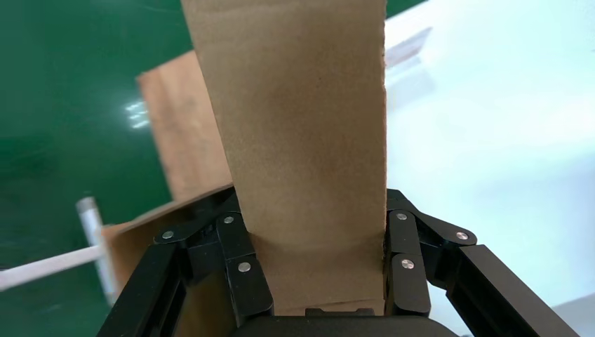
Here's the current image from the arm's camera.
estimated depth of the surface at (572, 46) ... 45.6 centimetres
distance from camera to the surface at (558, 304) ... 51.5 centimetres
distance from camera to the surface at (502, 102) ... 47.3 centimetres
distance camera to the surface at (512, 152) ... 48.2 centimetres
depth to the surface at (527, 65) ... 46.6 centimetres
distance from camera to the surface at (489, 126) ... 48.1 centimetres
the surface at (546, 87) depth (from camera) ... 46.3 centimetres
